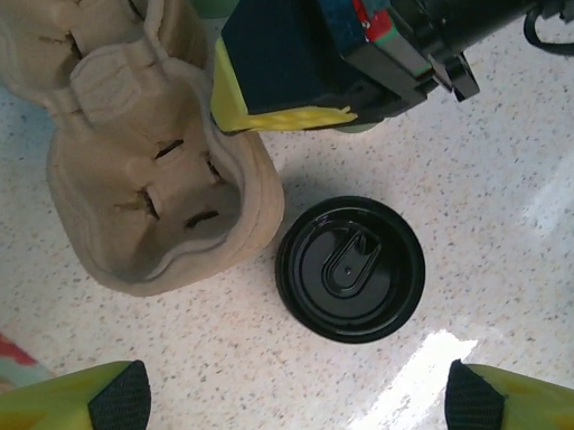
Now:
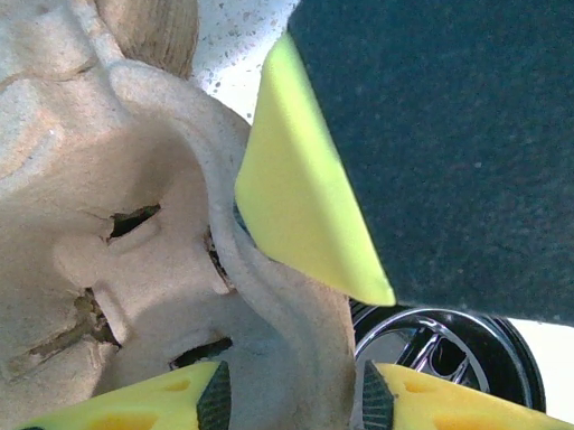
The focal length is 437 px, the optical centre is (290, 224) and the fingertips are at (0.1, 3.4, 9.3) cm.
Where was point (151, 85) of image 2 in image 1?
[180, 69]
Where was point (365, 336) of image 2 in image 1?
[308, 222]
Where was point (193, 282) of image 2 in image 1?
[197, 180]
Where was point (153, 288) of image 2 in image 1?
[177, 184]
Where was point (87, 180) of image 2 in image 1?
[149, 116]
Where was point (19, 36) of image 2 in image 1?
[125, 50]
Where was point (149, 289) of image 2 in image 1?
[174, 185]
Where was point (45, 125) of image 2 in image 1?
[134, 86]
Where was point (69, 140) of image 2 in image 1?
[143, 93]
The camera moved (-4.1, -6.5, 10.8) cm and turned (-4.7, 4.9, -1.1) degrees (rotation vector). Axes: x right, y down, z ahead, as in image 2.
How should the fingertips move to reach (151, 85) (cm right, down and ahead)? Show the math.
Same point in image 1: (180, 69)
Lens distortion: small
Without the rotation = (180, 69) rotated by (4.7, -4.9, 1.1) degrees = (138, 20)
Disparity in y = 20 − 85 = -65 px
Pixels from centre = 20 − 224 = -204 px
Depth = (focal length × move down − pixels from centre × move ahead) ÷ disparity = (437 × (-6.5) − (-204) × 10.8) ÷ (-65) = (-2840.5 − (-2203.2)) ÷ (-65) = -637.3 ÷ (-65) = 9.8 cm
Right of the camera = (x − centre x) × depth ÷ focal length = (151 − 290) × 9.8 ÷ 437 = -3.1 cm
Down from the camera = (y − centre y) × depth ÷ focal length = (85 − 224) × 9.8 ÷ 437 = -3.1 cm
From the fingertips = (right, down, depth) − fingertips = (-3.1, -3.1, 9.8) − (0.1, 3.4, 9.3) = (-3.2, -6.5, 0.5) cm
Between the fingers? no
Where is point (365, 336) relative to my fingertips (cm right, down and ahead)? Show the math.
Same point in image 1: (308, 222)
Lens distortion: small
Without the rotation = (308, 222) rotated by (4.7, -4.9, 1.1) degrees = (271, 186)
Disparity in y = 186 − 336 = -150 px
Pixels from centre = 186 − 224 = -38 px
Depth = (focal length × move down − pixels from centre × move ahead) ÷ disparity = (437 × (-6.5) − (-38) × 10.8) ÷ (-150) = (-2840.5 − (-410.4)) ÷ (-150) = -2430.1 ÷ (-150) = 16.2 cm
Right of the camera = (x − centre x) × depth ÷ focal length = (365 − 290) × 16.2 ÷ 437 = 2.8 cm
Down from the camera = (y − centre y) × depth ÷ focal length = (336 − 224) × 16.2 ÷ 437 = 4.2 cm
From the fingertips = (right, down, depth) − fingertips = (2.8, 4.2, 16.2) − (0.1, 3.4, 9.3) = (2.7, 0.8, 6.9) cm
Between the fingers? no
